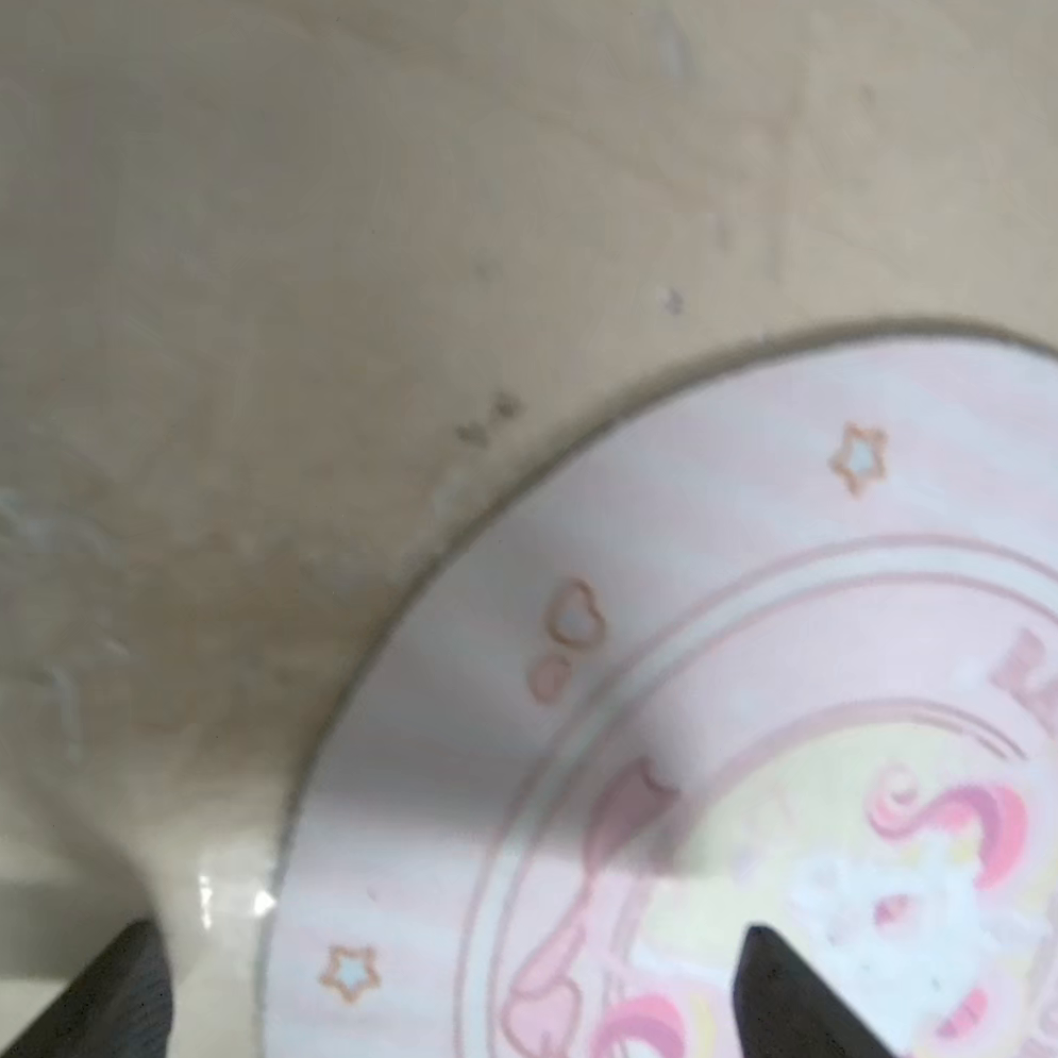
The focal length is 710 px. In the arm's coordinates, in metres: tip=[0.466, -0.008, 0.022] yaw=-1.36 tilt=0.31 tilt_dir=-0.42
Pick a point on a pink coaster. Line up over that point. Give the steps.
Pink coaster: at (854, 669)
Spot straight below the gripper: (482, 966)
Gap right in the image ≈ 0.051 m
Gap up in the image ≈ 0.036 m
Image right, in the arm's axes = (cos(yaw), sin(yaw)) = (cos(-1.36), sin(-1.36)) = (0.209, -0.978)
Image up, in the arm's axes = (-sin(yaw), cos(yaw)) = (0.978, 0.209)
Move = gap right · image right + gap up · image up = 0.051 · (0.209, -0.978) + 0.036 · (0.978, 0.209) = (0.046, -0.042) m
Goal = tip + move = (0.466, -0.008) + (0.046, -0.042) = (0.512, -0.050) m
Length of the move = √(0.046² + (-0.042)²) = 0.062 m
Lined up already (within 0.02 m)? 0.062 ≥ 0.02, so no
